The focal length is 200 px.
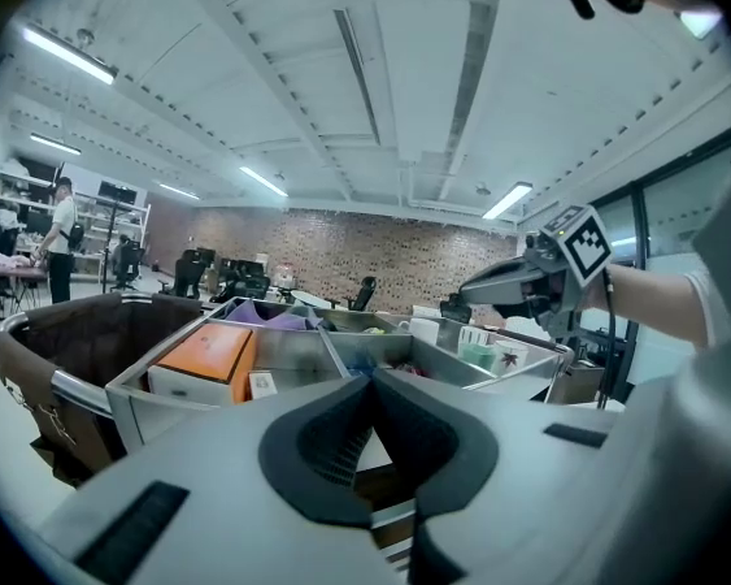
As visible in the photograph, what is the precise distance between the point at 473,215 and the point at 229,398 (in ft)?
13.273

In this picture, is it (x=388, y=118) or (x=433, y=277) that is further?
(x=433, y=277)

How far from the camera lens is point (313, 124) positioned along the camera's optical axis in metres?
1.830

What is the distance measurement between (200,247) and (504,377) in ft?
19.455

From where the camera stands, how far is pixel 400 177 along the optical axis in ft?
7.820

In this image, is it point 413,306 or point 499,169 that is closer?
point 499,169

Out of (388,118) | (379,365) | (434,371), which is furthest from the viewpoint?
(388,118)

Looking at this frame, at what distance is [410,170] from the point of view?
2.154m

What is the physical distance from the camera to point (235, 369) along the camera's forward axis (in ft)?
0.589

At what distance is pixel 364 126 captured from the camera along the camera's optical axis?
1.803 metres

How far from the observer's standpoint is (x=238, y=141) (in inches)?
83.28

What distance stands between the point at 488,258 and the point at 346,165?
3049mm

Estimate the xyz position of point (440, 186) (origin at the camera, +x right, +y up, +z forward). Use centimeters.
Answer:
(121.9, 169.8, 277.4)

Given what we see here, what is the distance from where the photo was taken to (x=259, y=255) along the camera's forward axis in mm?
3861

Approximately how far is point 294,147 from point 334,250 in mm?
1923

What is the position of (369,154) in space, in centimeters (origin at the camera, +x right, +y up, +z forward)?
(5.1, 191.7, 234.1)

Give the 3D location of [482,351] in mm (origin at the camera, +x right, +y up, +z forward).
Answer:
(222, -116, 337)

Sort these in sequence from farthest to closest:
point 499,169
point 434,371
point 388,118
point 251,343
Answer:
point 499,169
point 388,118
point 434,371
point 251,343

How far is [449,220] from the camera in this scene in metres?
3.311

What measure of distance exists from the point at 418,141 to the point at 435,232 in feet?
6.796

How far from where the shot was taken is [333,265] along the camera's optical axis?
12.142 ft

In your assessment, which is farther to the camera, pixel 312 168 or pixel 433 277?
pixel 433 277

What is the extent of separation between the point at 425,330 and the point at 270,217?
14.178 feet
